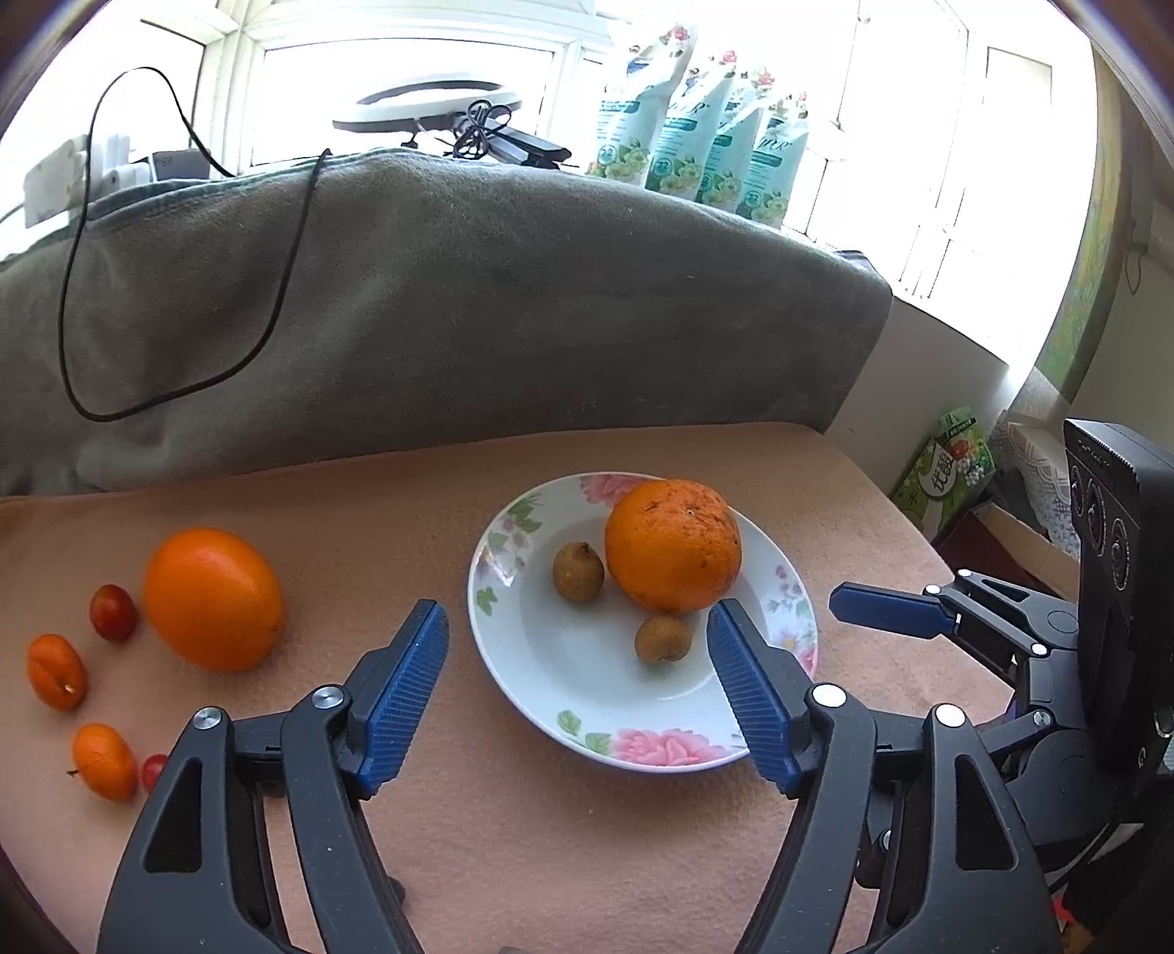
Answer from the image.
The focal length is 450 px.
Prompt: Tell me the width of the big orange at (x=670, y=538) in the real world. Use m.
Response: 0.068

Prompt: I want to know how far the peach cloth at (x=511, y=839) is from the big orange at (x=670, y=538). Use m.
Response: 0.149

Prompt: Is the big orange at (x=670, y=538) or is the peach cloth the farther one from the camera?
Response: big orange

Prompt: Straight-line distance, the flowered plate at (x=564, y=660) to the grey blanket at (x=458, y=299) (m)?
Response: 0.186

